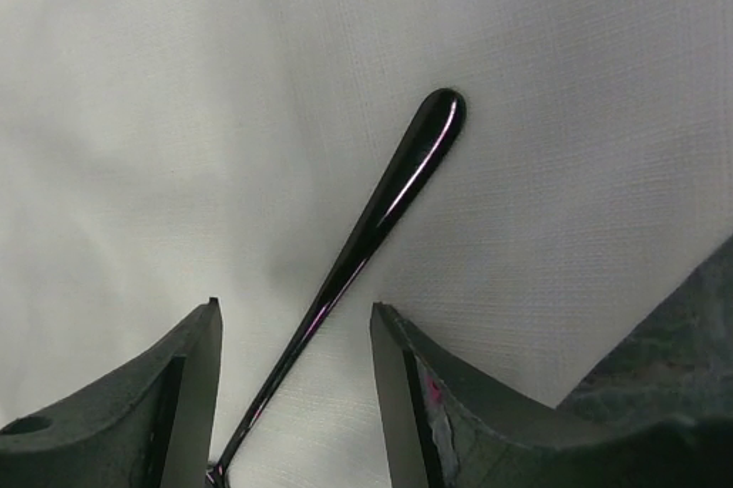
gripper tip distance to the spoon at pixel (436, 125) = 61 millimeters
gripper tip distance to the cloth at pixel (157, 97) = 91 millimeters
